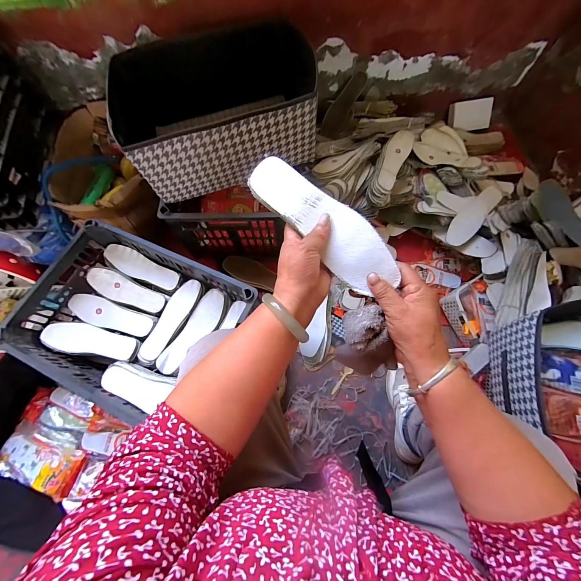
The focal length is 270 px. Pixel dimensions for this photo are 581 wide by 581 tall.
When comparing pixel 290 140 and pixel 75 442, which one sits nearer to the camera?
pixel 290 140

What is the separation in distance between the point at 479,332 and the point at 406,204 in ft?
1.44

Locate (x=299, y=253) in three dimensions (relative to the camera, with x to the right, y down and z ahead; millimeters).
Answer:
(10, -43, 309)

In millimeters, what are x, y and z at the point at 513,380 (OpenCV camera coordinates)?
(455, 183, 551)

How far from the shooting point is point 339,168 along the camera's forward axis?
772 millimetres

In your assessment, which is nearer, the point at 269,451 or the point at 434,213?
the point at 269,451

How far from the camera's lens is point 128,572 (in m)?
0.16

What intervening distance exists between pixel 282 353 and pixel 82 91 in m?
1.04

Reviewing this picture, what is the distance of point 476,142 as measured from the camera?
3.574ft

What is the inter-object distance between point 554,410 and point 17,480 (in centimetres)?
123.5

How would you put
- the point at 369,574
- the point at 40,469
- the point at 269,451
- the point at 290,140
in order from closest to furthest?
1. the point at 369,574
2. the point at 269,451
3. the point at 290,140
4. the point at 40,469

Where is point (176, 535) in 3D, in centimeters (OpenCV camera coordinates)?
(-8.4, 18.0, 19.8)

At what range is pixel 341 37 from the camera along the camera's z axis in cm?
80.8

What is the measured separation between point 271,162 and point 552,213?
100.2 cm

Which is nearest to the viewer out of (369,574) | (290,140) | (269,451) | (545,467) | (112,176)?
(369,574)

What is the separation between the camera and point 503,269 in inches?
28.00

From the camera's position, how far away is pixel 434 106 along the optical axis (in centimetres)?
107.9

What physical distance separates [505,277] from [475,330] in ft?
0.52

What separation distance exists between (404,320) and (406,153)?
731 millimetres

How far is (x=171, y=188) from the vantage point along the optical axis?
639mm

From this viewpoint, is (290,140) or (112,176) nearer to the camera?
(290,140)

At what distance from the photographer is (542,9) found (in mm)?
836

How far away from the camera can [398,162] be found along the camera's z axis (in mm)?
810
